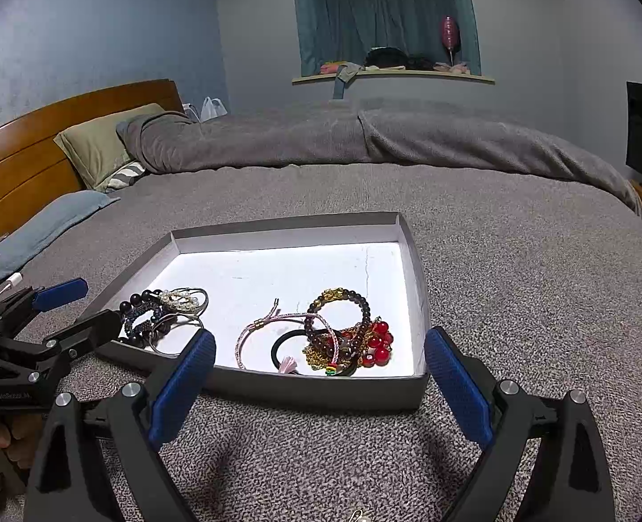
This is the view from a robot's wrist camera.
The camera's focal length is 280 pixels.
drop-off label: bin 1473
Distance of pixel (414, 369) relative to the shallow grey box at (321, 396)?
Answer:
6.1cm
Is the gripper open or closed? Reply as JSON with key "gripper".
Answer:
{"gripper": "open"}
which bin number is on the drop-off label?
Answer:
The drop-off label says bin 1473.
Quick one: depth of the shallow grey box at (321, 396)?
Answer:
13.3cm
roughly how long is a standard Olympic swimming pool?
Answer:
An Olympic swimming pool is 50 metres long.
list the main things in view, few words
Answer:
Bed, pillows, blanket, open box, bracelets, curtain, gripper jaws
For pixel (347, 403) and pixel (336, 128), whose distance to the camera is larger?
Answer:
Pixel (336, 128)
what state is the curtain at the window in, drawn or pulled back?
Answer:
The curtain is drawn across the window.
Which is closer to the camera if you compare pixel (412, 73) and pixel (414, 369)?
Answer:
Pixel (414, 369)
